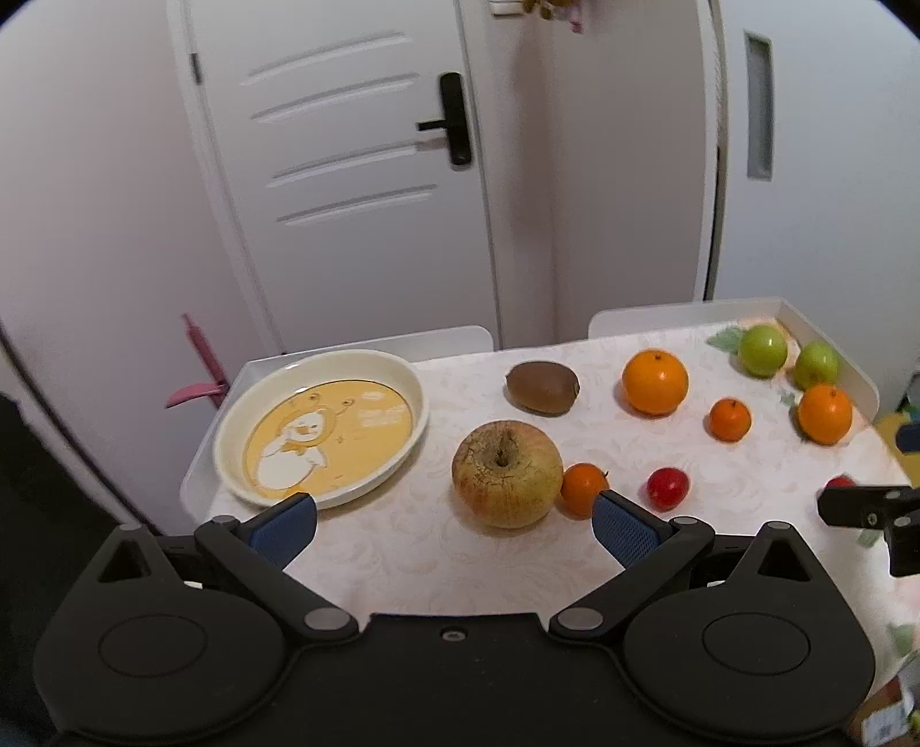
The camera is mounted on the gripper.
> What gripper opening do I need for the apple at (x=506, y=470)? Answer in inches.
3.0 in
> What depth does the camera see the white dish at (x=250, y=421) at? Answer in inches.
15.6 in
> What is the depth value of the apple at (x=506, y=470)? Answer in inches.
10.9 in
